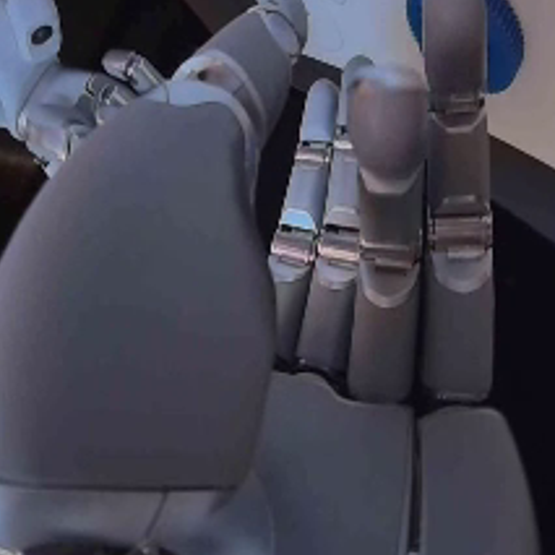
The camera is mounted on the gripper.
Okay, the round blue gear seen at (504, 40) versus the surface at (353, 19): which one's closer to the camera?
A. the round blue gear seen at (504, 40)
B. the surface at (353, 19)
A
